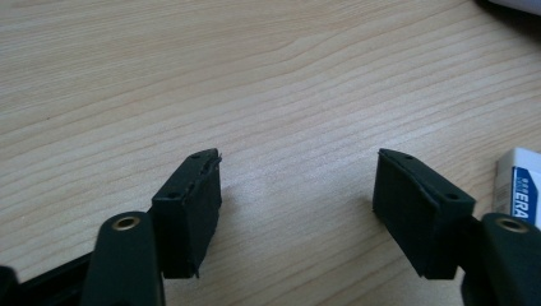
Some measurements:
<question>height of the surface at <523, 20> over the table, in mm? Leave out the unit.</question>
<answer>0</answer>
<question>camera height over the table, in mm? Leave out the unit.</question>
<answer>103</answer>
